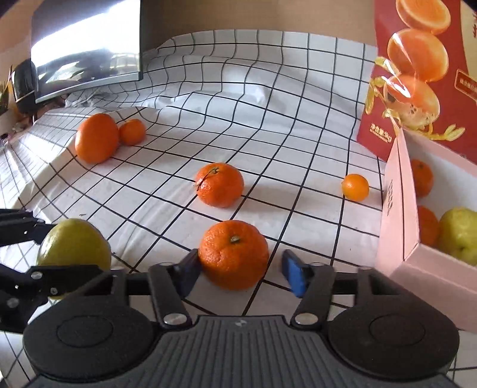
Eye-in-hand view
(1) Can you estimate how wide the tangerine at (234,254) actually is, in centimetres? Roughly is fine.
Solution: 4 cm
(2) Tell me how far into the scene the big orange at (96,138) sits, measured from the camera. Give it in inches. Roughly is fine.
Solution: 10 in
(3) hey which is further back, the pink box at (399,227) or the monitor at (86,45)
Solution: The monitor
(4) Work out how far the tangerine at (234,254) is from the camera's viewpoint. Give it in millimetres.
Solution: 114 mm
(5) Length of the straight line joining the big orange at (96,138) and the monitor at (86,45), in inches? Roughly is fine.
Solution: 12 in
